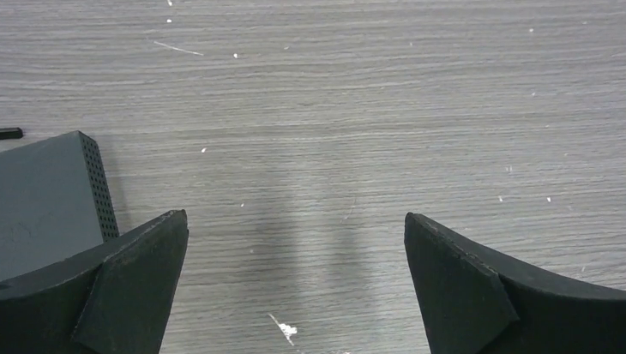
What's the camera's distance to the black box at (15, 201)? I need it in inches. 8.1 in
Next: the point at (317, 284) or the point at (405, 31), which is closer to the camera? the point at (317, 284)
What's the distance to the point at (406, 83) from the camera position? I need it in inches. 10.5 in
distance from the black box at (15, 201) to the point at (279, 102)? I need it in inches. 6.7 in
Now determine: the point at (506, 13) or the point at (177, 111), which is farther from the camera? the point at (506, 13)
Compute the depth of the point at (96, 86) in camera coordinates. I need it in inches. 9.8 in
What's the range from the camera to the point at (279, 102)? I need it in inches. 10.1 in
